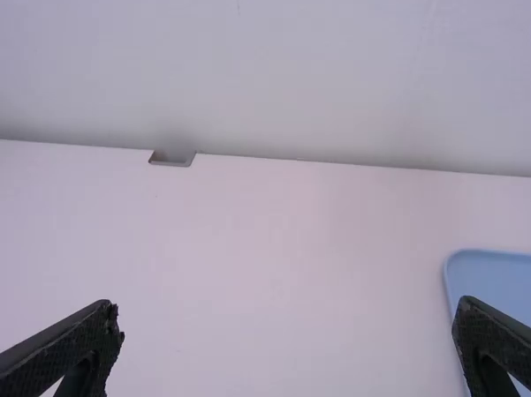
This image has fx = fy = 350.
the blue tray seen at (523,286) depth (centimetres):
35.3
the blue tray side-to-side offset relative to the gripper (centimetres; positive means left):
-24.5
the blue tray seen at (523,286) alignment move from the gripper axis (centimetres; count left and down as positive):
(-24.5, 17.0)
